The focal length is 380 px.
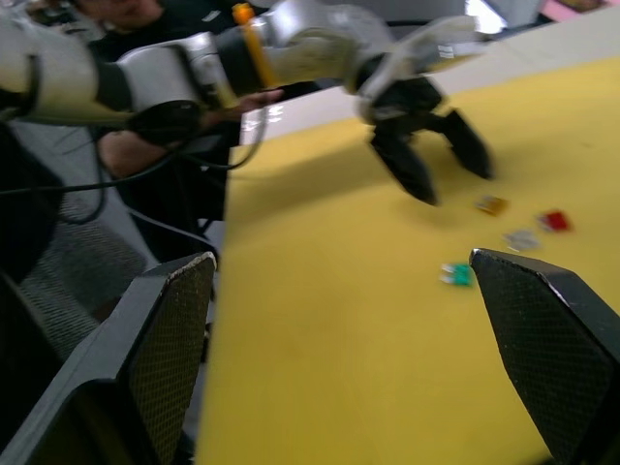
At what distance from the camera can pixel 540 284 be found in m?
0.074

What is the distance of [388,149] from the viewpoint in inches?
13.05

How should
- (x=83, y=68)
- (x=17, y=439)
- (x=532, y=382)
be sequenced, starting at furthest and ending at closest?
(x=83, y=68) → (x=532, y=382) → (x=17, y=439)

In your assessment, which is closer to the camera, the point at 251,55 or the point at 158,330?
the point at 158,330

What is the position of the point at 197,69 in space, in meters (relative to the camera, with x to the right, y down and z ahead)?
(-0.106, -0.149, 0.350)

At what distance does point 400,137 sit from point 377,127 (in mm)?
22

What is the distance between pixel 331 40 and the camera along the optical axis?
1.134 ft

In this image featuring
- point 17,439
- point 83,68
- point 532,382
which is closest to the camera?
point 17,439

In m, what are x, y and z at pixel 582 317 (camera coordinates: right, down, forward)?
(0.046, 0.015, 0.064)

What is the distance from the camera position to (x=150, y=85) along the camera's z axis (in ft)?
1.091

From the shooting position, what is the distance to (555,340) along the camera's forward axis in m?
0.070

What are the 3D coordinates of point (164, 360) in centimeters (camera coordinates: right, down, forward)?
(-2.7, 2.4, 6.9)

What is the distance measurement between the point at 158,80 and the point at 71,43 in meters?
0.068

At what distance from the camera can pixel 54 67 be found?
27.5 cm

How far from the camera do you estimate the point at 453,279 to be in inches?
10.77

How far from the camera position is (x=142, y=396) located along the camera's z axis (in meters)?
0.062

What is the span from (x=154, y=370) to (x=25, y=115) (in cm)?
30.0

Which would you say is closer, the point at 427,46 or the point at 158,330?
the point at 158,330

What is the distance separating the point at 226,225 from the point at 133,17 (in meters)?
0.721

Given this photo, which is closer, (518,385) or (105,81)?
(518,385)

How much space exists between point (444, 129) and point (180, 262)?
1.083ft

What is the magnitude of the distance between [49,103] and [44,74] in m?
0.020

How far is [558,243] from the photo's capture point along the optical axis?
0.914ft
